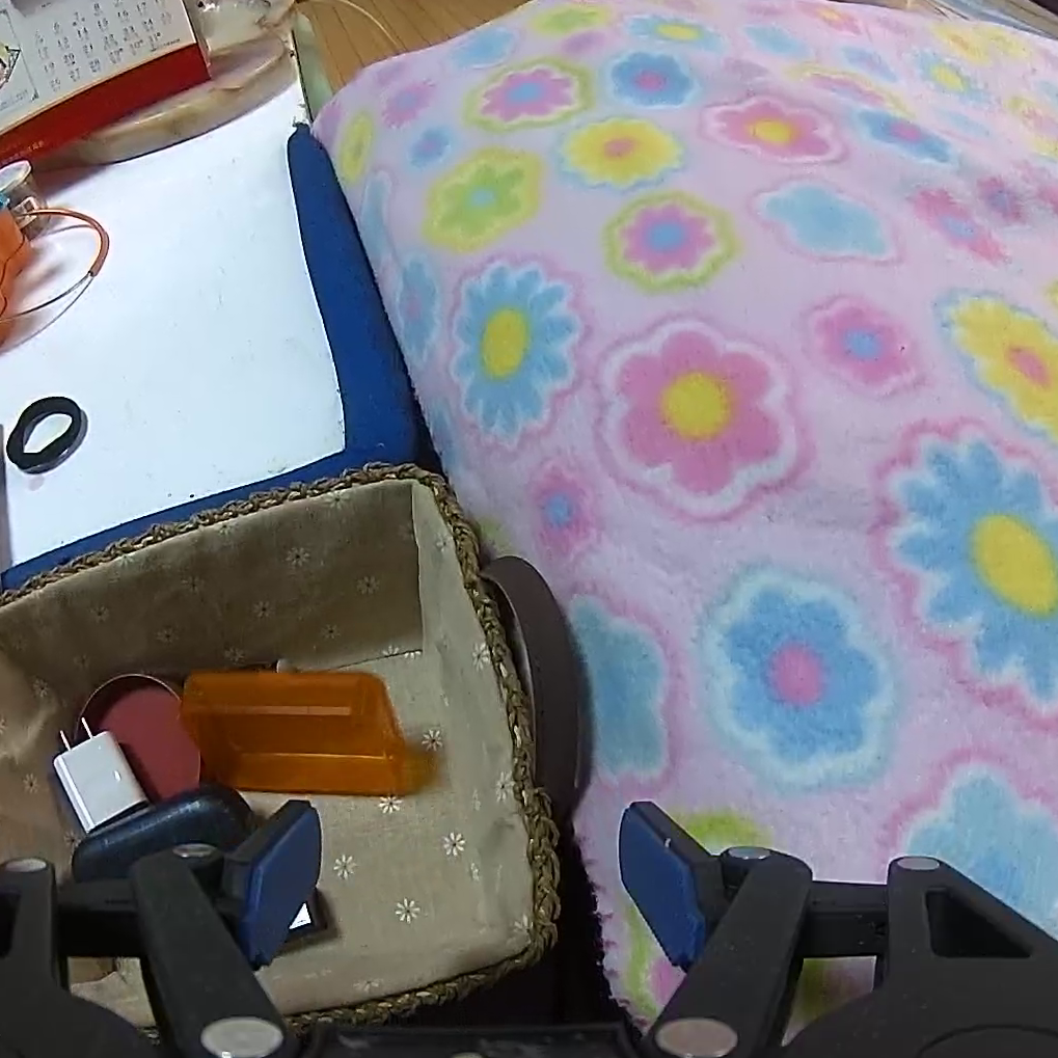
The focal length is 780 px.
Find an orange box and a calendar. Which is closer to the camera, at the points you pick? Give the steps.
Orange box: at (300, 733), depth ≈ 30.9 cm
Calendar: at (80, 35), depth ≈ 44.1 cm
Compare the depths: 30.9 < 44.1
Closer to the camera: orange box
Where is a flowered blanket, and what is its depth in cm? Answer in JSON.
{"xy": [817, 409], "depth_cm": 19.7}
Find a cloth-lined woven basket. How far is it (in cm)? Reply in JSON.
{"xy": [485, 606], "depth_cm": 25.4}
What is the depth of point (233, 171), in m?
0.490
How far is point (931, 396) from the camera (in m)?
0.188
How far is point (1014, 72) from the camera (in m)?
0.344
